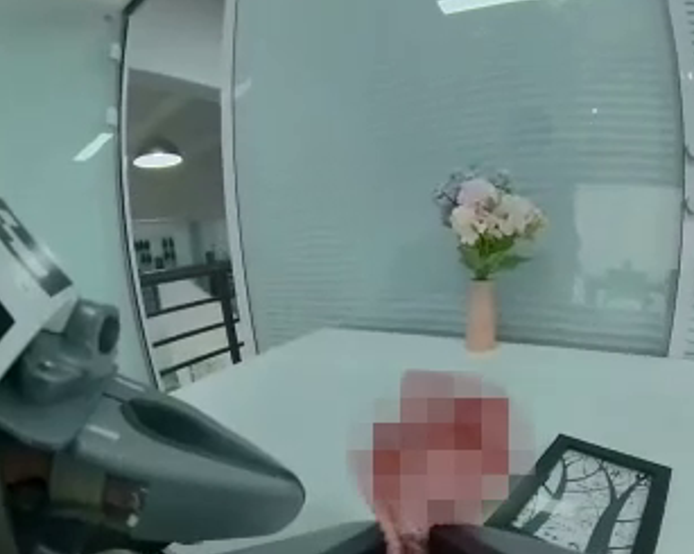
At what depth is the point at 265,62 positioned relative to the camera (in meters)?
0.912

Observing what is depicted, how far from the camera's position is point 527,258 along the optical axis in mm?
550

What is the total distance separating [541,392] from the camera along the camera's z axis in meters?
0.383

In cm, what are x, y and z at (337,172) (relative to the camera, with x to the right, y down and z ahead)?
(-2.4, -24.4, 81.6)

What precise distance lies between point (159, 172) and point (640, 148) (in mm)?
3313

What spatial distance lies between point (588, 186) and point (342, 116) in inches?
21.56

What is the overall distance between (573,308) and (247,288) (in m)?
0.871

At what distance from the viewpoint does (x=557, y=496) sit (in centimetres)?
19.2

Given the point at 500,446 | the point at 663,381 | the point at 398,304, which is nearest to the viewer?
the point at 500,446

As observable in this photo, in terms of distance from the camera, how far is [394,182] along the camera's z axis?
737 mm

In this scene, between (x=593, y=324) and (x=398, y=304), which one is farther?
(x=398, y=304)

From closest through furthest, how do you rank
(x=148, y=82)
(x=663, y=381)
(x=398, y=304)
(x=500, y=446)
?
(x=500, y=446) → (x=663, y=381) → (x=398, y=304) → (x=148, y=82)

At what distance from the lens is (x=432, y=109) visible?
67.1cm

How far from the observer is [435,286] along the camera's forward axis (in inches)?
27.91

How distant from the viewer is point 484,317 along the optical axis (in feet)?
1.850

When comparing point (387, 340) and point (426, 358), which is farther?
point (387, 340)

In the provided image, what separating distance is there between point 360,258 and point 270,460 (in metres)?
0.664

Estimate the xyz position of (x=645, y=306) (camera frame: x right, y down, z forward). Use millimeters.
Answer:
(527, 28, 470)

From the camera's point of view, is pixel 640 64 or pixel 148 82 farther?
pixel 148 82

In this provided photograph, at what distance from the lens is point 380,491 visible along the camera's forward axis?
0.092 metres

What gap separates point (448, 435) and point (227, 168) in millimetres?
1073

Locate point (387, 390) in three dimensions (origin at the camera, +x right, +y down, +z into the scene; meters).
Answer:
(0.054, 0.155, 0.451)

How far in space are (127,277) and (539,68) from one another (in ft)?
5.673
